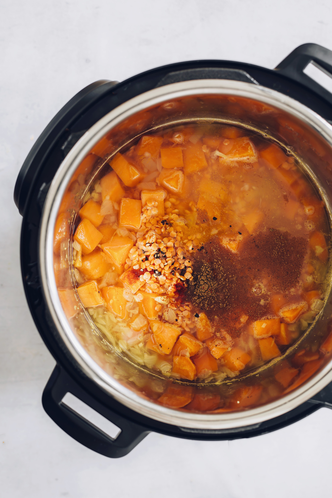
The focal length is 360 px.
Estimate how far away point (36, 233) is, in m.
0.248
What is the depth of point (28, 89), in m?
0.333
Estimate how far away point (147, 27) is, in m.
0.326
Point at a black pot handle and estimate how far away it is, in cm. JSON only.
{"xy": [83, 425], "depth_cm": 26.5}
